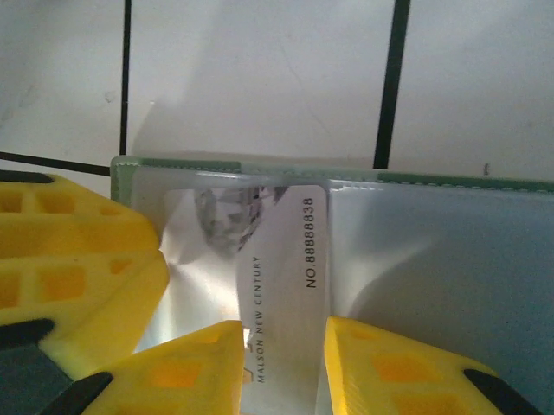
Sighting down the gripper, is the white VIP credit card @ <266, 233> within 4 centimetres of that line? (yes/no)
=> yes
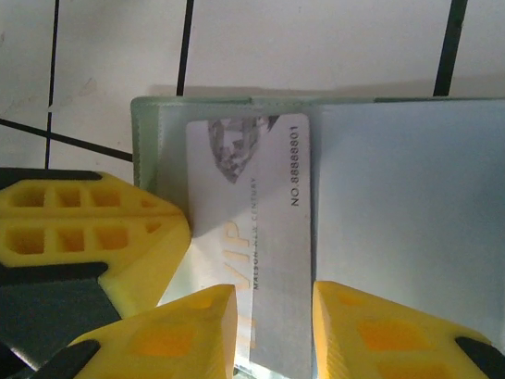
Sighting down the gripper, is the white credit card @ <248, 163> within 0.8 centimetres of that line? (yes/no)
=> no
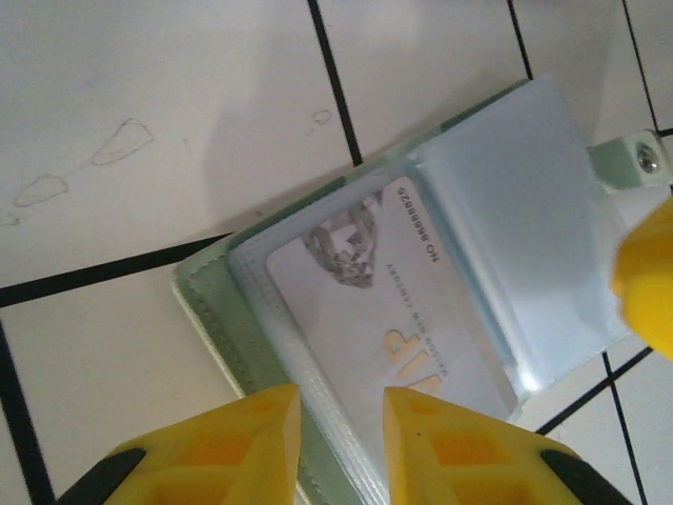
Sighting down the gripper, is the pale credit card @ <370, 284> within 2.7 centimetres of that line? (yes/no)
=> yes
